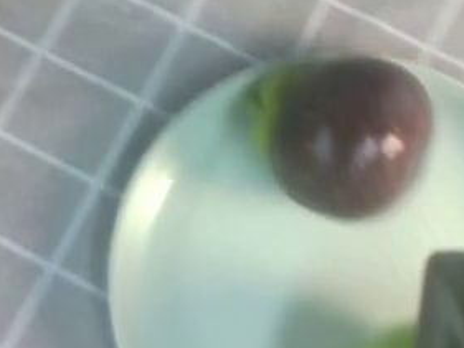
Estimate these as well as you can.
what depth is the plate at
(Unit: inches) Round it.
16 inches
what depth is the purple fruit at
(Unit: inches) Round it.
15 inches
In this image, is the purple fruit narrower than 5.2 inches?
yes
